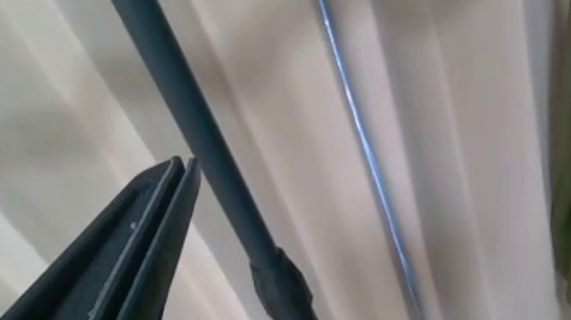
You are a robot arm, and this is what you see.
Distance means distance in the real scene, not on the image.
Please determine how far apart the spot at [167, 74] and the spot at [288, 291] are. No need to be exact. -> 7 inches
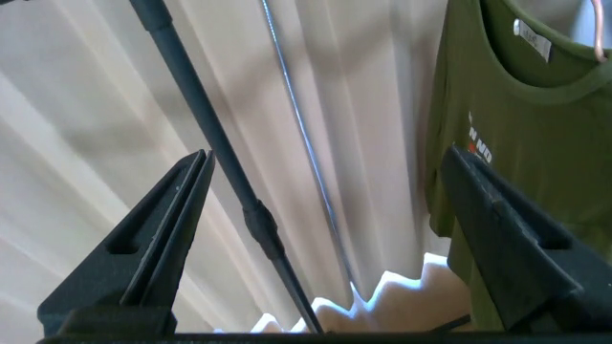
Please determine how far apart the spot at [161, 66] and the spot at [357, 326] are. No need to be exact. -> 38 inches
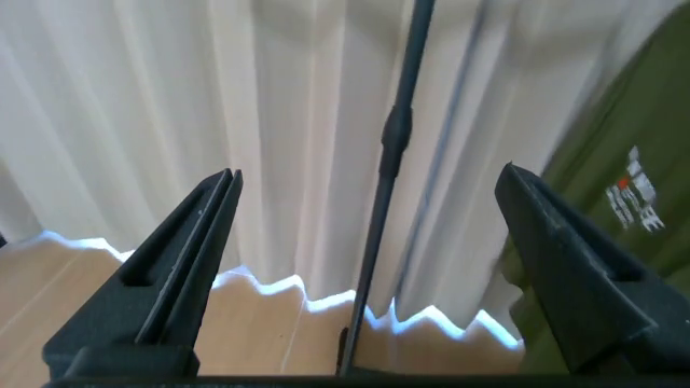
Please determine how far apart the spot at [427, 365] and the spot at [562, 274] are. No need to be exact. -> 39 inches
